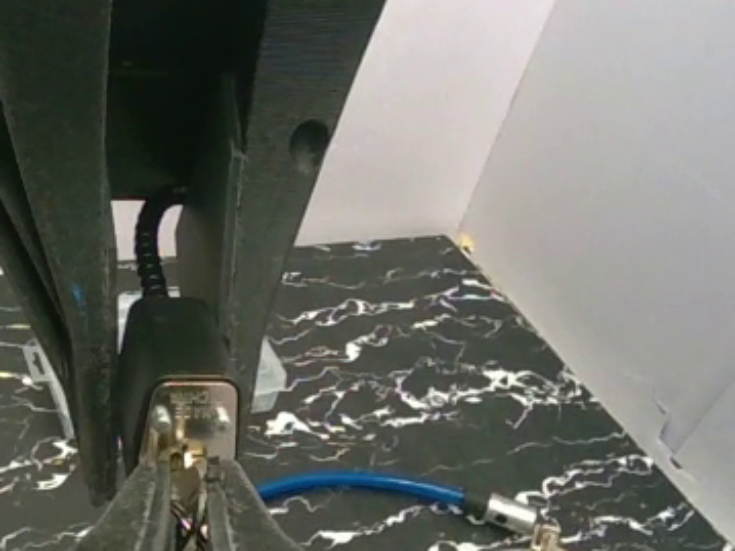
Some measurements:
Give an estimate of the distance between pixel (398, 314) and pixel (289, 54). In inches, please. roughly 32.4 inches
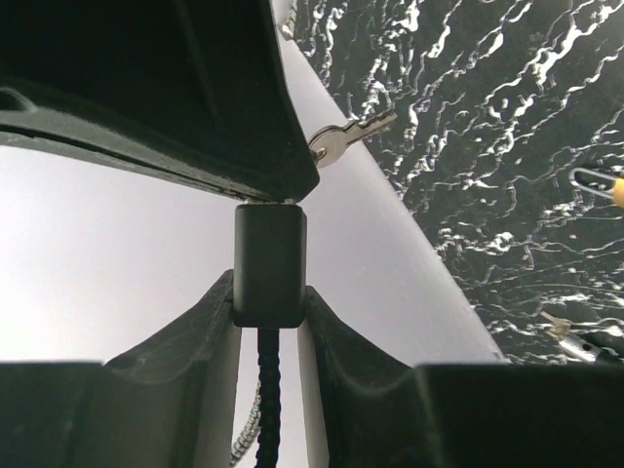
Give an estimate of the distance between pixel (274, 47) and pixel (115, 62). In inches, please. roughly 1.5 inches
